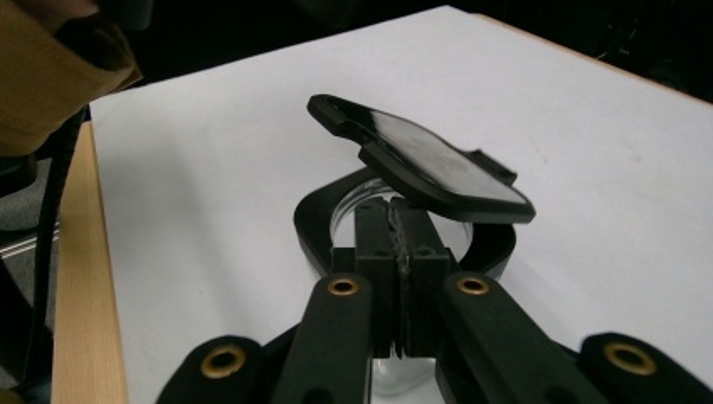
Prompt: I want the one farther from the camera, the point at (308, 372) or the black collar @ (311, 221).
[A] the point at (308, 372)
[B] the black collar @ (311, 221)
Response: B

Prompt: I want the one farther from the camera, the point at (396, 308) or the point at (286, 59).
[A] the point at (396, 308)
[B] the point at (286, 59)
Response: B

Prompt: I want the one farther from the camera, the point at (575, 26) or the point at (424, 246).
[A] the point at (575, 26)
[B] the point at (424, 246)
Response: A

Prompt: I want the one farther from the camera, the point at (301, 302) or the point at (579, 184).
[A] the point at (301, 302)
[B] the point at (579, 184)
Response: B

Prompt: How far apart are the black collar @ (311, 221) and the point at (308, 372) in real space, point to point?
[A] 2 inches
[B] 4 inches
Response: B

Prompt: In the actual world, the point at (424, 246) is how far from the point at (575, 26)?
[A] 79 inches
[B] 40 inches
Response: A

